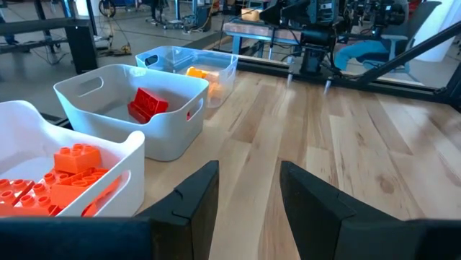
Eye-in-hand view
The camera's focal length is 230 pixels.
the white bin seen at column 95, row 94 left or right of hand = left
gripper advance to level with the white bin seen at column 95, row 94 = 11.4 inches
